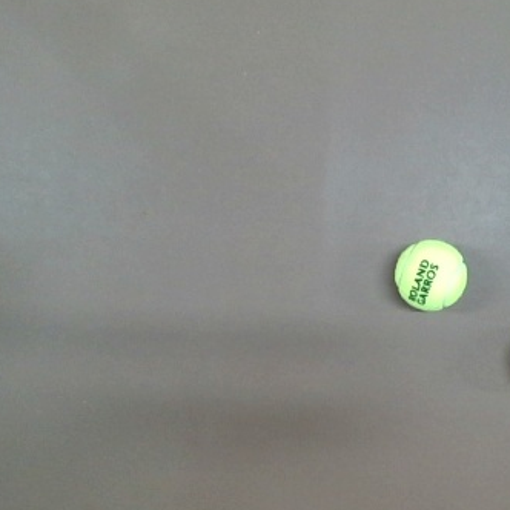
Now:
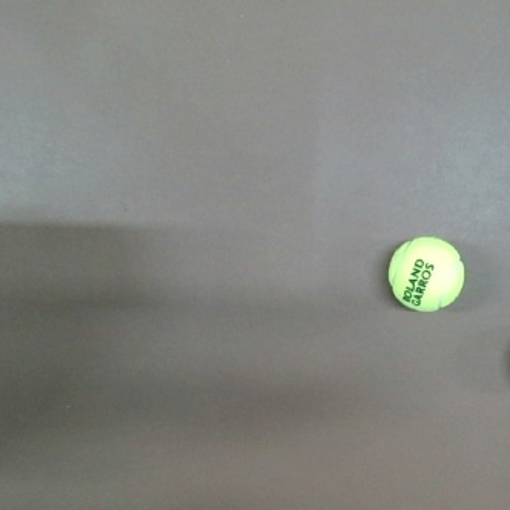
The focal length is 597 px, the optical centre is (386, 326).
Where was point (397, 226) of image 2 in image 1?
[403, 230]
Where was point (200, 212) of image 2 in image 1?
[215, 216]
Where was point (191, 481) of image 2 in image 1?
[201, 476]
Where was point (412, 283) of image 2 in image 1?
[417, 283]
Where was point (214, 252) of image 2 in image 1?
[228, 254]
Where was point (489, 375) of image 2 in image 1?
[490, 374]
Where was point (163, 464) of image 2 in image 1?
[175, 459]
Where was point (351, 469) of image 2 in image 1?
[356, 464]
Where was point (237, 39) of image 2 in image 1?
[253, 53]
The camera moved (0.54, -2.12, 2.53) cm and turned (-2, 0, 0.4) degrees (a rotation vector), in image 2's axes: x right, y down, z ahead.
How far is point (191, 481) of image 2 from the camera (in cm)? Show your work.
Same point in image 1: (201, 476)
Lens distortion: small
Without the rotation = (201, 476) rotated by (2, 0, -0.4) degrees = (203, 455)
Disparity in y = 455 - 481 = -26 px
Pixels from centre = 455 - 326 = 129 px
Depth = (focal length * move down - pixels from centre * move ahead) / disparity = (597 * (-2.12) - 129 * 2.53) / (-26) = (-1265.64 - 326.37) / (-26) = -1592.01 / (-26) = 61.2 cm
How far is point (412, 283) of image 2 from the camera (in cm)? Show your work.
Same point in image 1: (417, 283)
Lens distortion: small
Without the rotation = (417, 283) rotated by (2, 0, -0.4) degrees = (417, 262)
Disparity in y = 262 - 283 = -21 px
Pixels from centre = 262 - 326 = -64 px
Depth = (focal length * move down - pixels from centre * move ahead) / disparity = (597 * (-2.12) - (-64) * 2.53) / (-21) = (-1265.64 - (-161.92)) / (-21) = -1103.72 / (-21) = 52.6 cm
